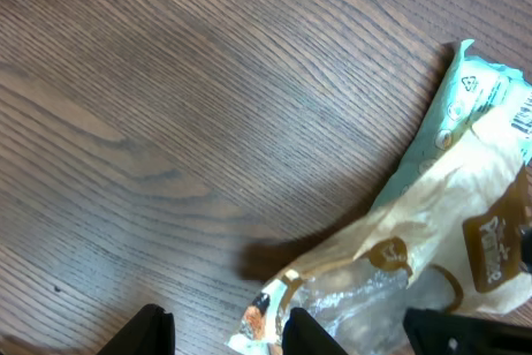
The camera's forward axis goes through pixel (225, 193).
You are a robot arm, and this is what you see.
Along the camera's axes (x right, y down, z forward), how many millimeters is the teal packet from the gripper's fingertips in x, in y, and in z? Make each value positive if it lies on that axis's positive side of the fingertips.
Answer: 161, -101, 135
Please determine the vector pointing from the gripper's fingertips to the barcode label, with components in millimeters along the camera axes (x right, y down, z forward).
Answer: 191, -81, 135
